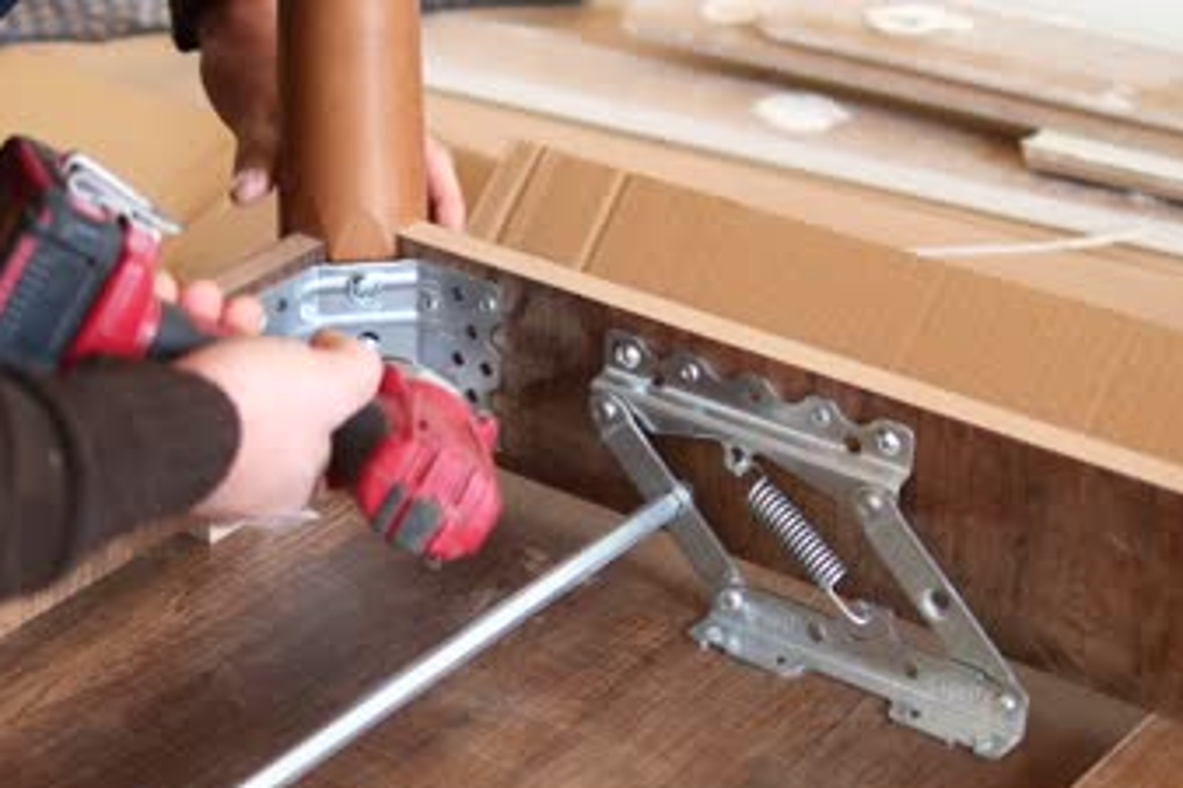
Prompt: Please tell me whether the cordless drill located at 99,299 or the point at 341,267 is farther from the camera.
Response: The point at 341,267

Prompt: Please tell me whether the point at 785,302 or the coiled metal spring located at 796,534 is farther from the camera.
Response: The point at 785,302

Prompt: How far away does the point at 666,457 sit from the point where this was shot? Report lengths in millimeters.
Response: 1372 mm

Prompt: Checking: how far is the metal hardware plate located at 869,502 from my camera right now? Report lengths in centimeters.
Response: 128.8 cm

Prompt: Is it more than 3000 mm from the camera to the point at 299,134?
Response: No

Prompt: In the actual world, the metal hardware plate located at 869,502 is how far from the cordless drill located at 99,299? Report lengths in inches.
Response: 11.9 in

